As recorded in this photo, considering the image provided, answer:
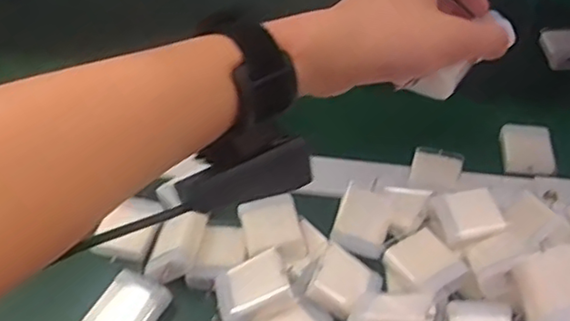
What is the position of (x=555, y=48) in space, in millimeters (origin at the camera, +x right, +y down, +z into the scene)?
(279, -115, 614)

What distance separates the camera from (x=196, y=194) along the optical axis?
1.056ft

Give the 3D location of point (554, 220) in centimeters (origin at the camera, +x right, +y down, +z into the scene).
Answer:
(19.6, 4.4, 43.3)

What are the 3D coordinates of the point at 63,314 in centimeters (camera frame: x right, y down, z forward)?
(-15.6, 10.9, 44.9)

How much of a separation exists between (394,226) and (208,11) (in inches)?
18.77

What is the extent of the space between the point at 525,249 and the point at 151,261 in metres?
0.26

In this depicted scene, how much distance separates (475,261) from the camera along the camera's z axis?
41.0 cm

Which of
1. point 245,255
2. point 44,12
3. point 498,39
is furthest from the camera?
point 44,12

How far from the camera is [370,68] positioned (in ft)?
1.11

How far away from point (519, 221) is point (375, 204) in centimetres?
10.6

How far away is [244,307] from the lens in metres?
0.41

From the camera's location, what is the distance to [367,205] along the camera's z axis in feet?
1.50

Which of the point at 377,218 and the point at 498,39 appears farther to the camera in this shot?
the point at 377,218

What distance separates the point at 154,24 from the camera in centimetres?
82.4

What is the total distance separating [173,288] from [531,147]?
0.32 metres

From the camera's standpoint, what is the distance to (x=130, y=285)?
1.459ft

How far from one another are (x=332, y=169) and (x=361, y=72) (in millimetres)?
192

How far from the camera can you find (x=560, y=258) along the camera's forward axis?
377 millimetres

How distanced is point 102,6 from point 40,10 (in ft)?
0.24

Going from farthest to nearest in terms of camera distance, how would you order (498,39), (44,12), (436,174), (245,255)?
(44,12)
(436,174)
(245,255)
(498,39)

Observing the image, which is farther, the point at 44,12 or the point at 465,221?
the point at 44,12

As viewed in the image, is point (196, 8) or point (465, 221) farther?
point (196, 8)

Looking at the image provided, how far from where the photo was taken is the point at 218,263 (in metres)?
0.45
